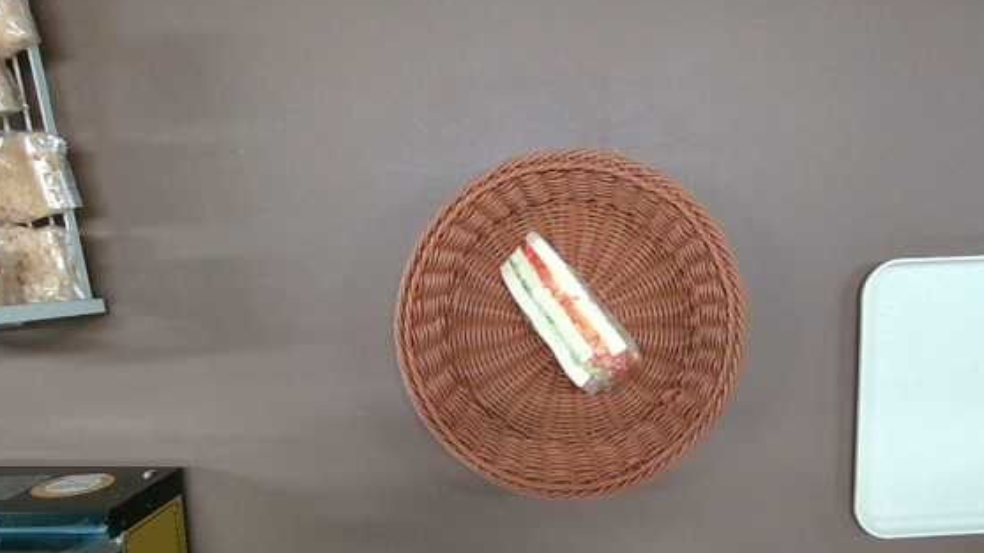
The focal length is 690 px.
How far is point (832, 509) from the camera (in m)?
0.654
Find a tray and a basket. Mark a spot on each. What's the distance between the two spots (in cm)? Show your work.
Tray: at (983, 350), depth ≈ 63.1 cm
Basket: at (492, 393), depth ≈ 62.2 cm
Offset in the image plane ≈ 45.5 cm
Depth offset = 63.1 − 62.2 = 0.9 cm
Straight-line distance = √(offset in the image plane² + depth offset²) = √(45.5² + 0.9²) = 45.5 cm
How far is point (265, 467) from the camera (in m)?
0.640
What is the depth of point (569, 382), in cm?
62.2
